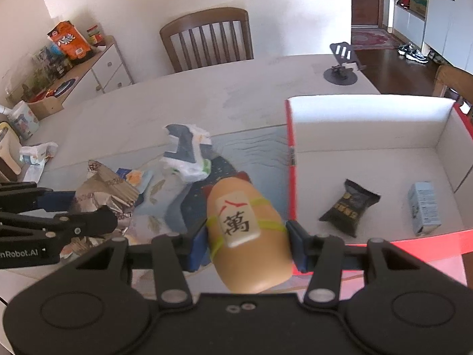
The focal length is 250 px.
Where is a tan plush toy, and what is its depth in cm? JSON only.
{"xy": [248, 235], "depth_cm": 11.2}
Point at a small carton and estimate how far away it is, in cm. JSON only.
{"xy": [425, 214], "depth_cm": 26.4}
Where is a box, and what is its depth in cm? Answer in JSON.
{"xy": [385, 143], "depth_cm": 37.4}
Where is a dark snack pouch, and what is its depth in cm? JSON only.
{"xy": [345, 214], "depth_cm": 29.5}
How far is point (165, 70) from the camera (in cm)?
131.0
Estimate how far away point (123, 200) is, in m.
0.178
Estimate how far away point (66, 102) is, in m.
0.753
